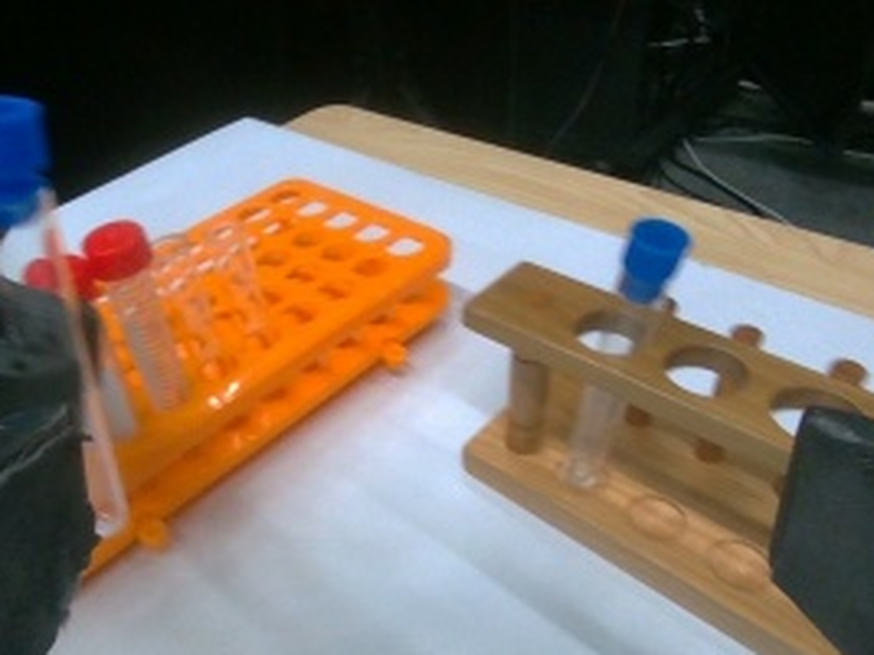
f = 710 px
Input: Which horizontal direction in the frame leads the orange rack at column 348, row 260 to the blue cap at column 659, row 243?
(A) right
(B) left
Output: A
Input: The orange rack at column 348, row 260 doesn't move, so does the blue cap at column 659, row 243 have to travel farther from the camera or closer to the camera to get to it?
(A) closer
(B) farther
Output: B
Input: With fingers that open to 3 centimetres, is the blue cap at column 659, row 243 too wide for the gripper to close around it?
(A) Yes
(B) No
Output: B
